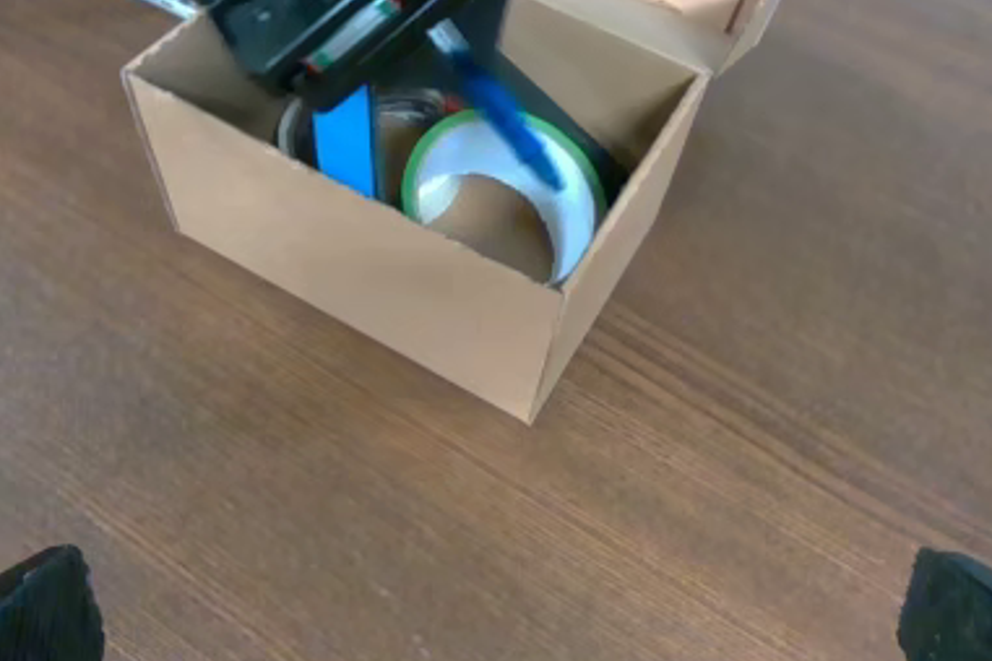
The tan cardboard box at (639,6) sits 418 mm from the gripper's fingertips.
